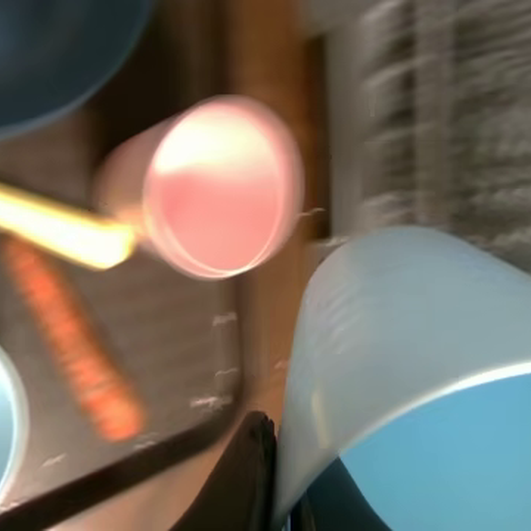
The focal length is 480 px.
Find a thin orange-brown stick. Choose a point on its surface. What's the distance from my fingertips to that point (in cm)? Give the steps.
Where the fingertips would meet: pixel (268, 435), depth ≈ 9.5 cm
Thin orange-brown stick: pixel (103, 393), depth ≈ 25.1 cm
Forward = object depth − fingertip depth = 25.1 − 9.5 = 15.6 cm
Right of the fingertips ≈ -8.8 cm
Down from the fingertips ≈ 3.3 cm
Total distance = √(forward² + right² + down²) = √(15.6² + (-8.8)² + 3.3²) = 18.2 cm
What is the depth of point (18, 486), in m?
0.252
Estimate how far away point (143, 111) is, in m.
0.270
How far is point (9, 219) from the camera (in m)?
0.223
